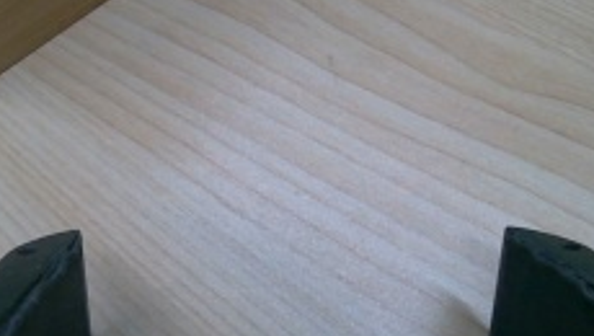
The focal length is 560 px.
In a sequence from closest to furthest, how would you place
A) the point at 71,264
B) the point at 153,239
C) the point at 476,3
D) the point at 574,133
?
the point at 71,264 → the point at 153,239 → the point at 574,133 → the point at 476,3

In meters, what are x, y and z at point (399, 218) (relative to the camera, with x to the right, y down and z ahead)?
(0.021, 0.010, 0.117)

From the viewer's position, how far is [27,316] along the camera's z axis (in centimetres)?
6.3

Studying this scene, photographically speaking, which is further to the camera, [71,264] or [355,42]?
[355,42]

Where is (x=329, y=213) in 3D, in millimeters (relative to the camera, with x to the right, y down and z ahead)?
(6, 9, 116)

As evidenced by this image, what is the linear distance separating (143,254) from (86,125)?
3.6 centimetres

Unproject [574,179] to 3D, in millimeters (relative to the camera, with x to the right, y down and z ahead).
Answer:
(59, 3, 126)

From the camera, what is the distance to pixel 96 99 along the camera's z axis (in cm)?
12.9

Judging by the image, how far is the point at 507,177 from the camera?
0.125 m

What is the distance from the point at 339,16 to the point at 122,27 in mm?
56

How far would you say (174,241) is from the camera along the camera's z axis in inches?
4.30

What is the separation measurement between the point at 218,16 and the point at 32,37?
4.6 cm

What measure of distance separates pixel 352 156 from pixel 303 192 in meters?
0.015

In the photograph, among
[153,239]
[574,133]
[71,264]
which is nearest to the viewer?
[71,264]

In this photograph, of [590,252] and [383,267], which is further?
[383,267]

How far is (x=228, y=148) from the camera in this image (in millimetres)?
123

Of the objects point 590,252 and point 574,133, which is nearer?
point 590,252

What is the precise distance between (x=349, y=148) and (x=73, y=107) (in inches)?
2.51

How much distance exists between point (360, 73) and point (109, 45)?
0.062 meters

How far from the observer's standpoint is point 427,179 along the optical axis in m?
0.123

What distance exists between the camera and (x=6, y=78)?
5.11 inches

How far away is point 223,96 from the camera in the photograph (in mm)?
132

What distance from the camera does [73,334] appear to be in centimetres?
7.7
